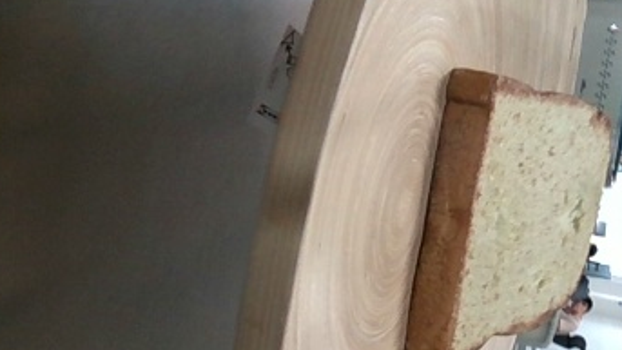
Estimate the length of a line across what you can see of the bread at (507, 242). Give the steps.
True size ~ 9.4 cm
Endpoints: (491, 337), (533, 92)
Apparent size = sqrt((533 - 491)**2 + (337 - 92)**2) = 249 px
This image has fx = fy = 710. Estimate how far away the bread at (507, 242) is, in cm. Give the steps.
Depth = focal length * true size / apparent size = 710 * 9.4 / 249 = 26.8 cm
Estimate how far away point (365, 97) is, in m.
0.19
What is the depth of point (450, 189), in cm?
24.4
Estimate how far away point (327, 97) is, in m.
0.12
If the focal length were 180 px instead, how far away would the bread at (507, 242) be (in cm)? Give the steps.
Depth = focal length * true size / apparent size = 180 * 9.4 / 249 = 6.8 cm
